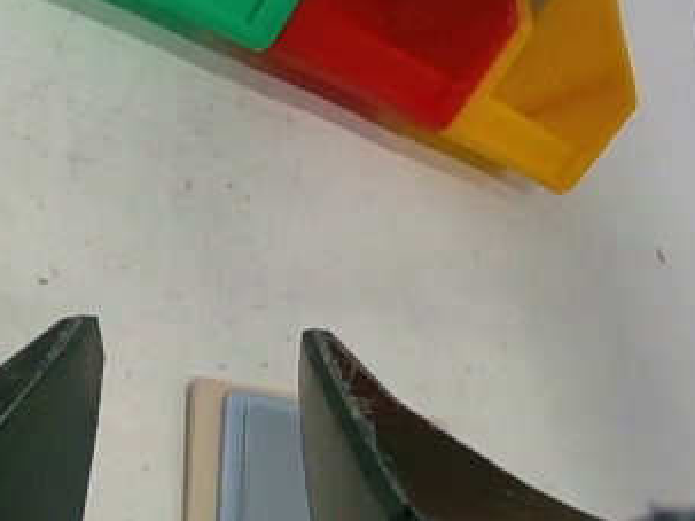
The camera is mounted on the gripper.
Which one is farther, camera-wise: the spot at 462,393 or the spot at 40,35? Reply in plain English.
That would be the spot at 462,393.

What distance is the spot at 489,398 from the camera at? I need it in cm. Reply in plain English.
About 49.8 cm from the camera.

How far does the spot at 56,343 lie from the point of view of this shot? I need it in cm. Reply in plain English.
It's roughly 12.8 cm from the lens.

